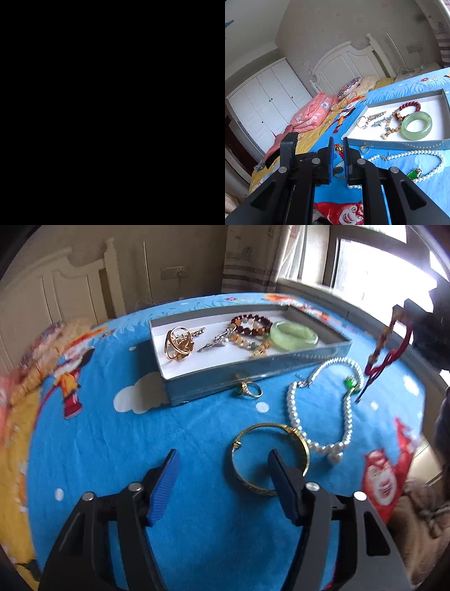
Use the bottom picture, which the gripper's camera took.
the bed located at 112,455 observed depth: 123 mm
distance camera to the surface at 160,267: 750 mm
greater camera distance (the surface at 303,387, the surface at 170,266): the surface at 170,266
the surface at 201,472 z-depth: 120 mm
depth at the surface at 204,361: 201 mm
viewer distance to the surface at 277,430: 143 mm
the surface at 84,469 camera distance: 111 mm
